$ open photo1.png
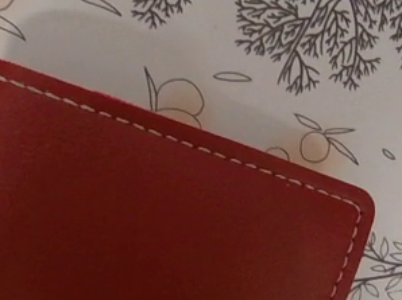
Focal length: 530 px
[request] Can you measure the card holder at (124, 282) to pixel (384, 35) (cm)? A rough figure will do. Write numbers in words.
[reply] Eight centimetres.
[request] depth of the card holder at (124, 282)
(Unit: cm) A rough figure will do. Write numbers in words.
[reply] Nine centimetres.
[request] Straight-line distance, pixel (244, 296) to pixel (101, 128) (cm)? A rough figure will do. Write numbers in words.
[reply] Four centimetres.
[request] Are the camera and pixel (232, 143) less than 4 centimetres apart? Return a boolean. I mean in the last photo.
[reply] False
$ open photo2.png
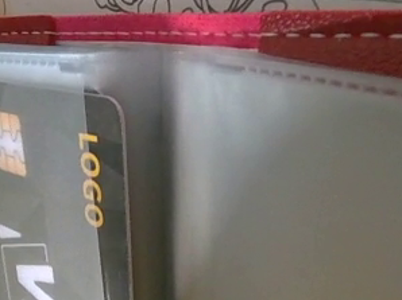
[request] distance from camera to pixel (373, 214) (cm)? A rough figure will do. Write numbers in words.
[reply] Six centimetres.
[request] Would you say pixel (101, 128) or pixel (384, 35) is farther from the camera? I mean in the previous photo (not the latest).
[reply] Pixel (384, 35).
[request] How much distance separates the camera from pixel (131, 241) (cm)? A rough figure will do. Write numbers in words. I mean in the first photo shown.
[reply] Nine centimetres.
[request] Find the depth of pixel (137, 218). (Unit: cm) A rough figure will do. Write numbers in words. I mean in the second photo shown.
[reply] Eight centimetres.
